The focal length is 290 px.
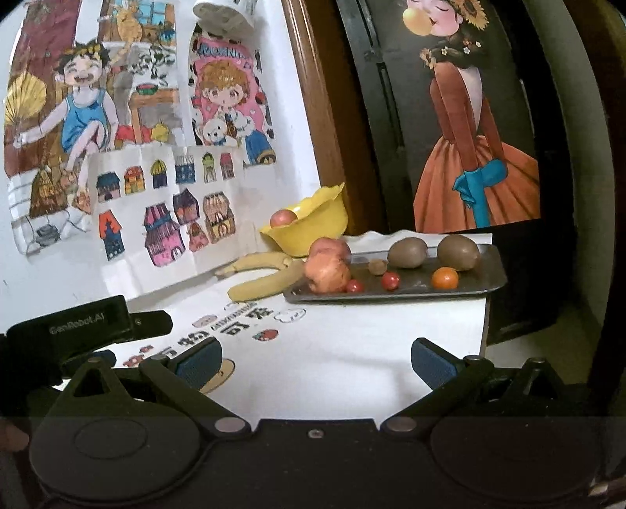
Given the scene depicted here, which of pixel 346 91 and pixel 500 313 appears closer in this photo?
pixel 346 91

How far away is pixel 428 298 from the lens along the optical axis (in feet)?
1.08

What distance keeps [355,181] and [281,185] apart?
21.2cm

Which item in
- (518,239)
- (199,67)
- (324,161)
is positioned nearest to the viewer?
(199,67)

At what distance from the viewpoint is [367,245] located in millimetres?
647

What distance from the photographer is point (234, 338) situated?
339mm

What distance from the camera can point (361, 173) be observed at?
84.3 centimetres

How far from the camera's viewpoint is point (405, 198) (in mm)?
944

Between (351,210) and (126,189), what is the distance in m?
0.56

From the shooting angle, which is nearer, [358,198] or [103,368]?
[103,368]

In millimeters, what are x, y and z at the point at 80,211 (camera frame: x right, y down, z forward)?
(-376, -95, 348)

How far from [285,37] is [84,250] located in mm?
791

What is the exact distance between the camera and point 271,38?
0.68 meters

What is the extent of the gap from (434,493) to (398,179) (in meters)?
0.99

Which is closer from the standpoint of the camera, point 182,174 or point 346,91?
point 182,174

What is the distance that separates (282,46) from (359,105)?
0.32 metres

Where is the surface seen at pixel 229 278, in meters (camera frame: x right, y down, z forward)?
(-0.180, 0.016, 0.592)

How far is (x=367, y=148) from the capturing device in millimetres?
894

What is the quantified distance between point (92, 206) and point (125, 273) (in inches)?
5.01

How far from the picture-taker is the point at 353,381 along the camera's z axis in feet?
0.74

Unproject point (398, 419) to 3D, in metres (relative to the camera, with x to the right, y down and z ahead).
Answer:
(0.018, 0.033, 0.057)

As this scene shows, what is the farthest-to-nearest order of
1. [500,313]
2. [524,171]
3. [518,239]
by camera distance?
[500,313], [518,239], [524,171]

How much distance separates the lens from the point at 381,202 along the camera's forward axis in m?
0.96
